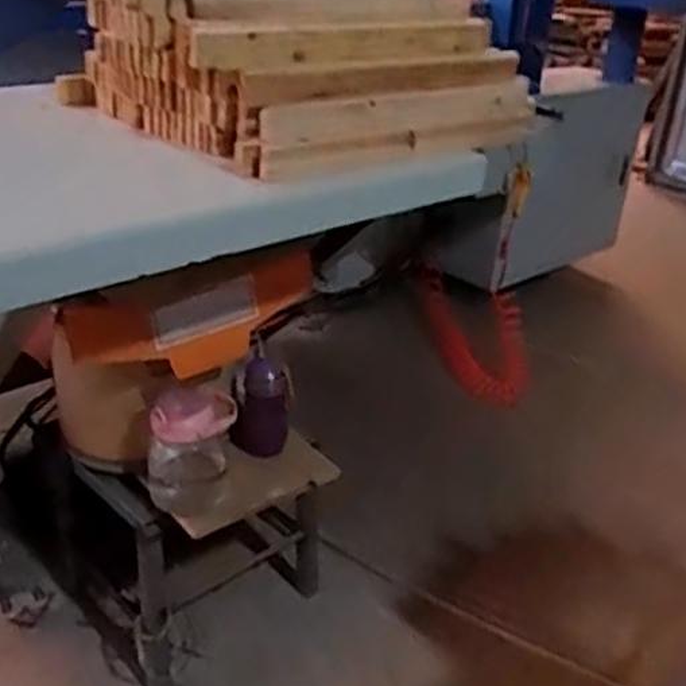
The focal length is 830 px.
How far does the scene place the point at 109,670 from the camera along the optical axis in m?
1.439

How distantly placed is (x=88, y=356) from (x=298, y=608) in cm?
70.2

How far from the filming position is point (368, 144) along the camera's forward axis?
99.1cm

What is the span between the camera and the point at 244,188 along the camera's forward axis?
93.3 centimetres

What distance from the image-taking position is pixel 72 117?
1.193m

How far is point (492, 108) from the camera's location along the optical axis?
1.148m

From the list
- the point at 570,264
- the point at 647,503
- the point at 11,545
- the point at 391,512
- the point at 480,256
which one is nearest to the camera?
the point at 11,545

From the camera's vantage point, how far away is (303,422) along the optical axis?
7.717 ft

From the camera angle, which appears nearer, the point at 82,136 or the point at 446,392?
the point at 82,136

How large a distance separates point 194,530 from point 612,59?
6.208 feet

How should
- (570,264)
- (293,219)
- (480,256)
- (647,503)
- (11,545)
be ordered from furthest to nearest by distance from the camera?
(570,264), (480,256), (647,503), (11,545), (293,219)

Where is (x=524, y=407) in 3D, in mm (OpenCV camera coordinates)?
(474, 168, 2159)

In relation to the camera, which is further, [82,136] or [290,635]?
[290,635]

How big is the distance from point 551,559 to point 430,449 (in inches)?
17.76

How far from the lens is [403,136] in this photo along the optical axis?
1034 mm

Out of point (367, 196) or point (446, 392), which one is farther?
point (446, 392)

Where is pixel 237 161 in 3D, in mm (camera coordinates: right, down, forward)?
(-122, -212, 957)

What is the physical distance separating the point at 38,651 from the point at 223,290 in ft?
2.553

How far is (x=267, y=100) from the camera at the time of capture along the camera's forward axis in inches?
36.80

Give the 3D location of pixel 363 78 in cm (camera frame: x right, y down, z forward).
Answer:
(2.5, -32.7, 101.4)

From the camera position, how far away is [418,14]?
1.169 m

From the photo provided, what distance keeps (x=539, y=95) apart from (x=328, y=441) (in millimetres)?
1075

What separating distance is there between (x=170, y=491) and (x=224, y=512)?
0.318 ft
